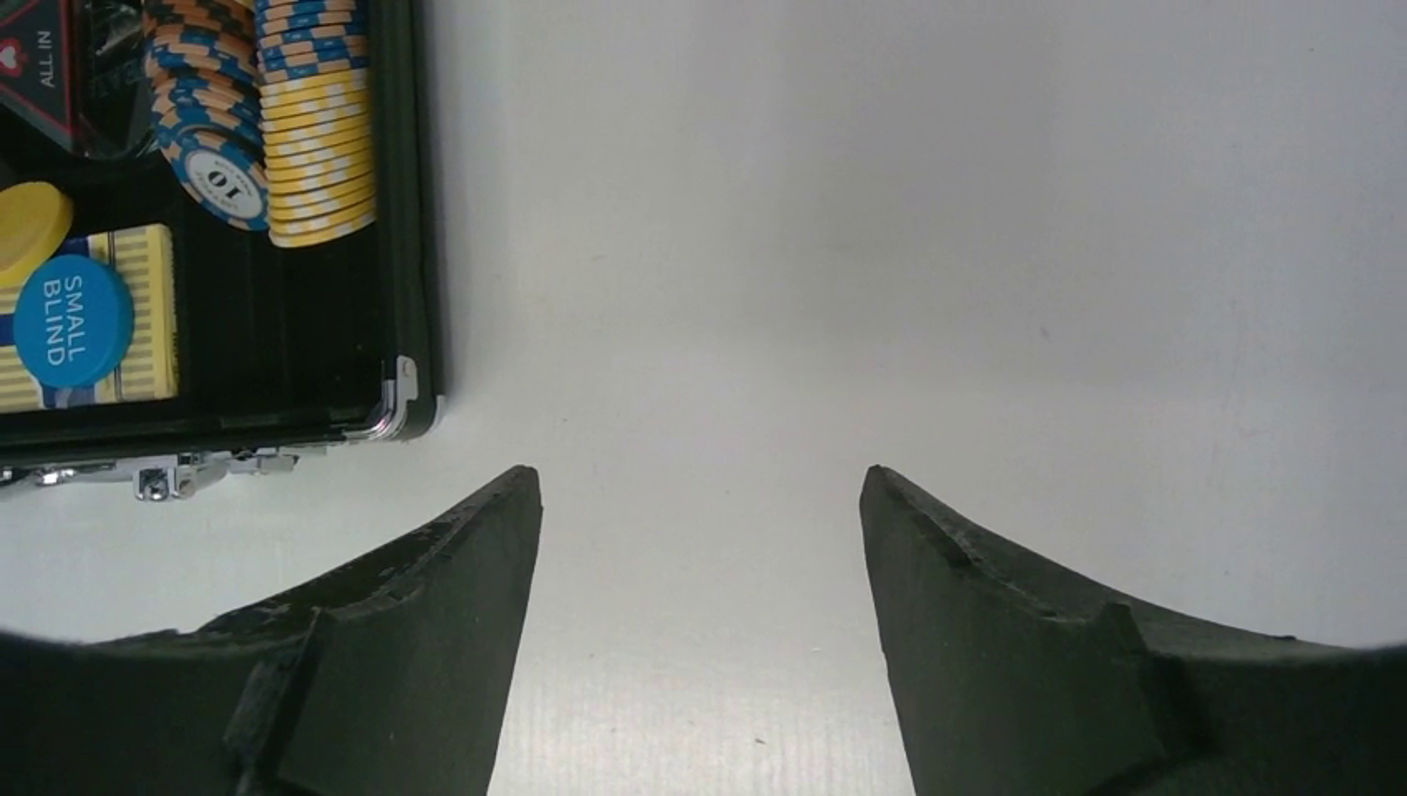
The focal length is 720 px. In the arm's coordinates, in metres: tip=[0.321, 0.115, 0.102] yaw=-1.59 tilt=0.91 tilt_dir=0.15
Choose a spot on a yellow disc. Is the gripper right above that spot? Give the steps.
Yellow disc: pixel (37, 208)
Where the gripper would land: (764, 447)
Error right in the image: about -0.281 m
Error up in the image: about 0.090 m
Image right, in the arm's axes = (cos(yaw), sin(yaw)) = (cos(-1.59), sin(-1.59)) = (-0.019, -1.000)
Image up, in the arm's axes = (-sin(yaw), cos(yaw)) = (1.000, -0.019)
Move = error right * image right + error up * image up = -0.281 * (-0.019, -1.000) + 0.090 * (1.000, -0.019) = (0.095, 0.279) m
Target = tip + move = (0.321, 0.115) + (0.095, 0.279) = (0.416, 0.394) m
Length of the move = sqrt(0.095^2 + 0.279^2) = 0.295 m
Lined up (within 0.02 m)? 0.295 >= 0.02, so no
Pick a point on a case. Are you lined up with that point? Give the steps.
Case: pixel (306, 322)
Where the gripper would land: (764, 447)
Error right in the image: about -0.163 m
Error up in the image: about 0.044 m
Image right, in the arm's axes = (cos(yaw), sin(yaw)) = (cos(-1.59), sin(-1.59)) = (-0.019, -1.000)
Image up, in the arm's axes = (-sin(yaw), cos(yaw)) = (1.000, -0.019)
Move = error right * image right + error up * image up = -0.163 * (-0.019, -1.000) + 0.044 * (1.000, -0.019) = (0.047, 0.162) m
Target = tip + move = (0.321, 0.115) + (0.047, 0.162) = (0.368, 0.277) m
Length of the move = sqrt(0.047^2 + 0.162^2) = 0.169 m
Lined up (within 0.02 m)? 0.169 >= 0.02, so no
